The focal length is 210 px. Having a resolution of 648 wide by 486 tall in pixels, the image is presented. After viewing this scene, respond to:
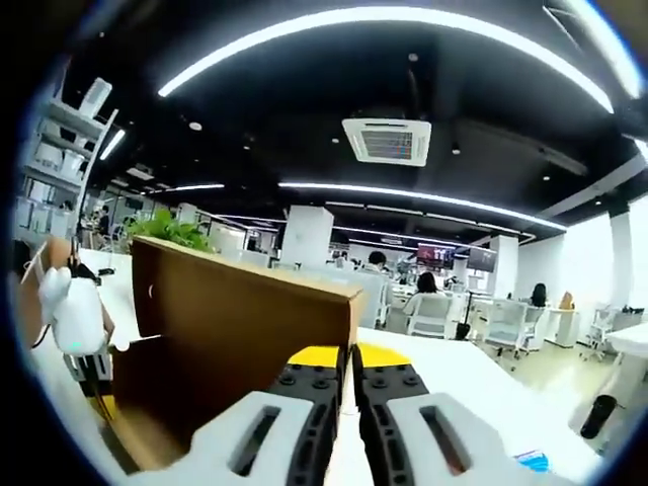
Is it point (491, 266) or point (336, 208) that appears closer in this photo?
point (491, 266)

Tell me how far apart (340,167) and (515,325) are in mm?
3413

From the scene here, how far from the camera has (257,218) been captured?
14.538ft

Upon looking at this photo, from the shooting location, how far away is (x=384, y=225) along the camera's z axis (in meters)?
4.663

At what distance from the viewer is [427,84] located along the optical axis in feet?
4.965

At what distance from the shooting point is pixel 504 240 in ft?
14.085

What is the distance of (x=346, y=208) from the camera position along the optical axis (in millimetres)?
4735

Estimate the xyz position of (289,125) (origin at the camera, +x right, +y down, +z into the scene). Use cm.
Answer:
(-67.3, -160.0, 240.9)

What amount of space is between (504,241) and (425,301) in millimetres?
3879

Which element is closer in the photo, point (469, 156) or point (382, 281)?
point (382, 281)

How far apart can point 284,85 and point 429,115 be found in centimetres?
164.0

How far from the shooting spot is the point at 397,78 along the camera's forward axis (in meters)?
1.538

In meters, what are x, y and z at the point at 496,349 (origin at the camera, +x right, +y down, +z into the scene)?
(2.210, 1.454, 2.158)

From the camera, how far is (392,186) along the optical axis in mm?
3676

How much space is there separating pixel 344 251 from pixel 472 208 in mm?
2902

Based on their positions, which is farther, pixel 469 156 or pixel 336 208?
pixel 336 208

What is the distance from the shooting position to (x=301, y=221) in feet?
15.423

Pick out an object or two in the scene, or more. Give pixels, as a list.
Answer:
- brown cardboard wall (233,334)
